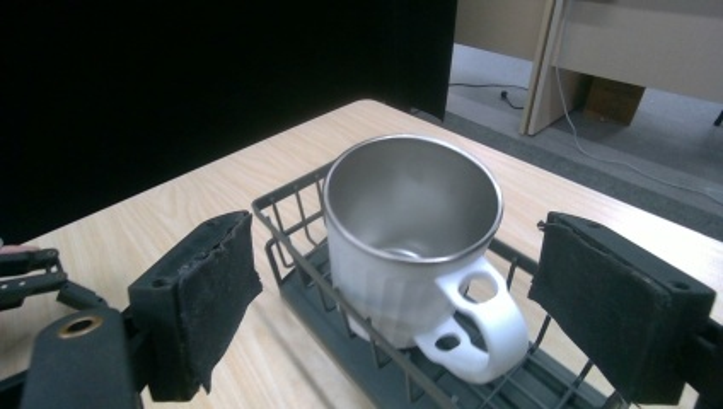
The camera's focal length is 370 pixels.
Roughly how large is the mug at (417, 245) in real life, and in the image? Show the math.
Real span ≈ 12.6 cm
Endpoints: (397, 135), (440, 363)
Apparent span = √((440 - 397)² + (363 - 135)²) = 232 px
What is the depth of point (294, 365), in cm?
27.7
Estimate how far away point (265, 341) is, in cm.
29.3
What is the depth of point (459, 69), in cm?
237.8
